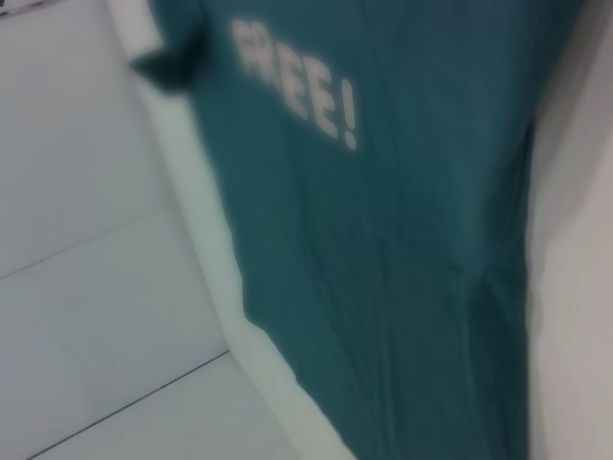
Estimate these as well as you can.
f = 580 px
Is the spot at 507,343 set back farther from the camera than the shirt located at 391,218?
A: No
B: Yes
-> A: No
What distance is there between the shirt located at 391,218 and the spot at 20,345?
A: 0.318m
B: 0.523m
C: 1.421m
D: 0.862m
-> D: 0.862m
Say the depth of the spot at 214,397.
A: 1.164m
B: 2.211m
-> A: 1.164m
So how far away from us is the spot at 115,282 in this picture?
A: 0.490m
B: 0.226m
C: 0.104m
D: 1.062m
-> D: 1.062m
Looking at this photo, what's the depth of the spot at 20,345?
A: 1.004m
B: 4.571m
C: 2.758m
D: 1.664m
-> A: 1.004m
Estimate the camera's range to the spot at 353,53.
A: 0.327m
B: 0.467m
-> A: 0.327m
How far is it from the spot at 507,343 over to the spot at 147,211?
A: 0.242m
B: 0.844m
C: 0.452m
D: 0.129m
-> B: 0.844m
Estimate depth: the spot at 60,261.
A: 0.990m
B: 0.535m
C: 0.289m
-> A: 0.990m
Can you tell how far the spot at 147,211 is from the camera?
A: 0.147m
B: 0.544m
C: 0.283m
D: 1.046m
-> D: 1.046m
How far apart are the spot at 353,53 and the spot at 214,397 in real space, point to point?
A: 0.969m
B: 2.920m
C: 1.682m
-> A: 0.969m
